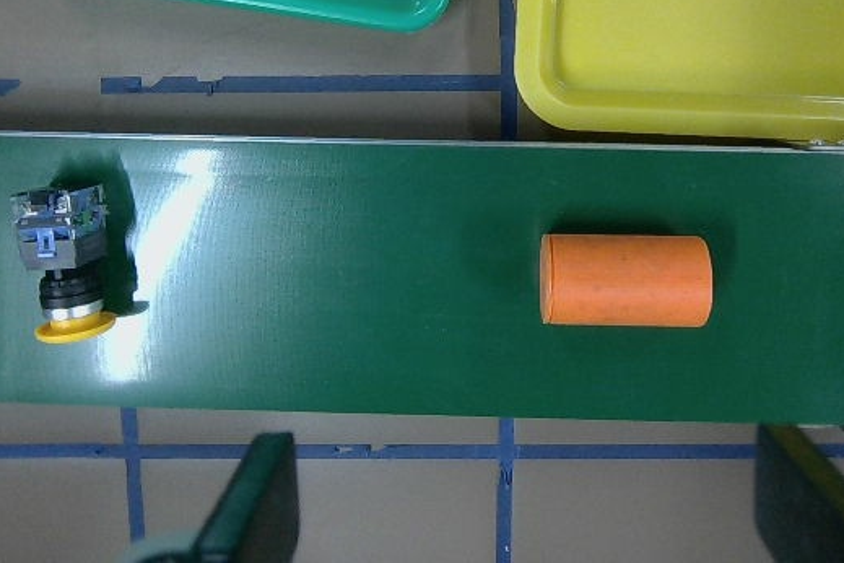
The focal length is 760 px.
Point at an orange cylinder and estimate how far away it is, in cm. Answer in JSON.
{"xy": [600, 279], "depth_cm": 37.4}
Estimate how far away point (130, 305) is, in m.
0.41
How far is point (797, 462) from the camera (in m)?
0.13
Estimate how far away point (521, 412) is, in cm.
41.0
